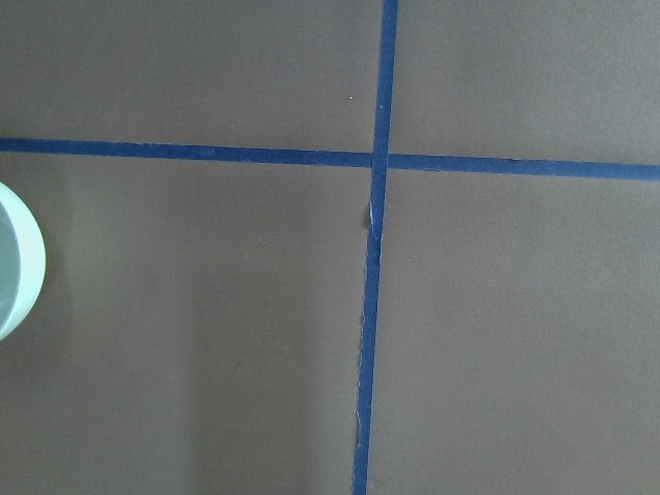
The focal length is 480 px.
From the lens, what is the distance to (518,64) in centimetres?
31.8

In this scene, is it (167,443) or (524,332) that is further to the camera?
(167,443)

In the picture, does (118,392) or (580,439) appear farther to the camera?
(118,392)

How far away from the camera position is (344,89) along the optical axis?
327mm

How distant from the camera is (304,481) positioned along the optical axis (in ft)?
1.140

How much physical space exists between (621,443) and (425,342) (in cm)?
15.2

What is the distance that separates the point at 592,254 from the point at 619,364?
0.079 meters

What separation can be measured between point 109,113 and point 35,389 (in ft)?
0.701

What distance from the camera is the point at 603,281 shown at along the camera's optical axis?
12.72 inches

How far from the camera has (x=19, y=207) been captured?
315mm

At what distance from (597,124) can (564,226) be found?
0.232 ft

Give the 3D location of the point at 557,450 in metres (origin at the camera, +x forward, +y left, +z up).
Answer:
(0.333, -0.158, -0.143)

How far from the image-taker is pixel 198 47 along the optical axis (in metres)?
0.333

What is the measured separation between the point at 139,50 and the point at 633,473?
0.456m

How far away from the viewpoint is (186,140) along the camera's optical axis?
0.338 m

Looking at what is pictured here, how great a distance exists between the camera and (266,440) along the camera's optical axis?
348 millimetres

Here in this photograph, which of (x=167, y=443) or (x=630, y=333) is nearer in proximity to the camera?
(x=630, y=333)

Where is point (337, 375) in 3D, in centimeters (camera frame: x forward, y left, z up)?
(34.1, -0.5, -9.3)

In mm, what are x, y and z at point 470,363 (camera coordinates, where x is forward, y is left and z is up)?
(333, -97, -82)

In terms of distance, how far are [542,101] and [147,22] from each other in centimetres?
27.7

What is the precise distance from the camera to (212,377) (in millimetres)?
348
